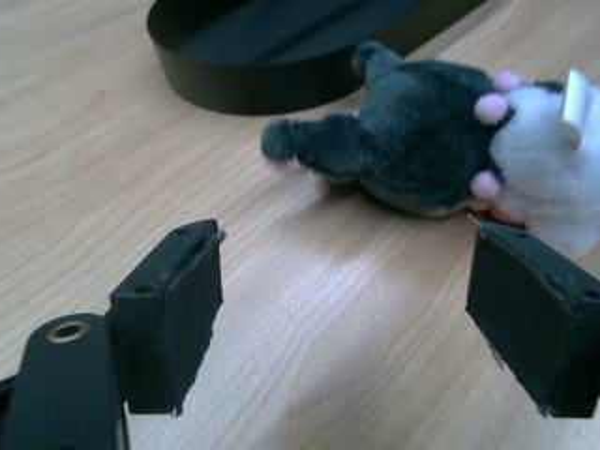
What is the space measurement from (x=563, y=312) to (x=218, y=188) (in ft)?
0.513

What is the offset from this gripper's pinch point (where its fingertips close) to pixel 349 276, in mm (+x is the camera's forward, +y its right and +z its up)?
(44, 8, -12)

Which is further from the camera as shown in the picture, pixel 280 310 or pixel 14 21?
pixel 14 21

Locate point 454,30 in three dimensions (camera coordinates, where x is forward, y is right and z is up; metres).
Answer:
(0.269, 0.104, 0.130)

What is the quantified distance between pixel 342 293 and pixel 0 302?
5.41 inches

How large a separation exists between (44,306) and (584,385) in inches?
6.97

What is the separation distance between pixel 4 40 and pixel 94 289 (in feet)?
0.915

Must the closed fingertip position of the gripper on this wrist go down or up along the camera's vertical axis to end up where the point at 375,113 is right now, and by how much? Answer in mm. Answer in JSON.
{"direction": "up", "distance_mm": 50}

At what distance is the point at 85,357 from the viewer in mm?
60

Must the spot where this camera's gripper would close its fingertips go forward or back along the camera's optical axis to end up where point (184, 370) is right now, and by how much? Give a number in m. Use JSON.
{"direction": "back", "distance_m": 0.036}

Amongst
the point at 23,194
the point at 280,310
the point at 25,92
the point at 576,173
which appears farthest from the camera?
the point at 25,92

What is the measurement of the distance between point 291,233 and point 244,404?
0.070 metres

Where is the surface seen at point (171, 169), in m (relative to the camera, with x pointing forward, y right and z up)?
(0.207, -0.065, 0.028)

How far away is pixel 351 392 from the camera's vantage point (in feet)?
0.427

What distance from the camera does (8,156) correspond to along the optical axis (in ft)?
0.743

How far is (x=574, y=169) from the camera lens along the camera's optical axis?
125 mm

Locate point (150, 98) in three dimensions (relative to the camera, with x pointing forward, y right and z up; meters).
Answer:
(0.251, -0.091, 0.078)

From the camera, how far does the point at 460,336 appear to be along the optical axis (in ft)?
0.452

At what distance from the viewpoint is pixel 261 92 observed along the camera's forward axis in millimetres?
217

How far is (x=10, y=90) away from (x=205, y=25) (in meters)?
0.139

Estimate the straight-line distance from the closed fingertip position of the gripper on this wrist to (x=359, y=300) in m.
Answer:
0.044

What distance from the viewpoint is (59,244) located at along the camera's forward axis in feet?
0.598

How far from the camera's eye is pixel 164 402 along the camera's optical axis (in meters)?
0.073

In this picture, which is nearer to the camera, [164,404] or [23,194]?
[164,404]

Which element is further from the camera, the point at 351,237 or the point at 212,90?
the point at 212,90

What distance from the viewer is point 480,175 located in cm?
14.5

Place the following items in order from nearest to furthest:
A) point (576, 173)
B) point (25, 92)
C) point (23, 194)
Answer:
point (576, 173) → point (23, 194) → point (25, 92)
